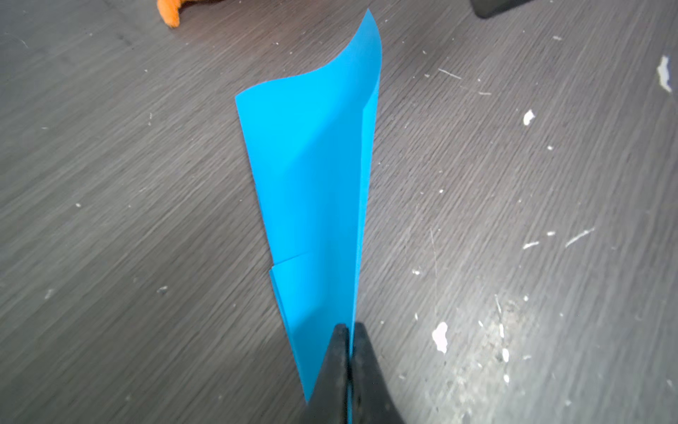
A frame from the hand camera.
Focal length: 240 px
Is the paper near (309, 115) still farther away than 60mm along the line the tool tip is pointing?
Yes.
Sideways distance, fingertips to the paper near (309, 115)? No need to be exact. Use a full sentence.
Compared with the fingertips, the paper near (309, 115) sits off to the side by 21mm left.
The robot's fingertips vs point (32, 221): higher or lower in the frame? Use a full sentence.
In the frame, the robot's fingertips appear lower than point (32, 221).
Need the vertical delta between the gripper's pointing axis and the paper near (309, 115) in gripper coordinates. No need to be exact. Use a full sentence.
In the gripper frame, the paper near (309, 115)'s up/down displacement from the approach line is 67mm up.
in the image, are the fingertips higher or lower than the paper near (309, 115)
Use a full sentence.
The fingertips are lower in the image.
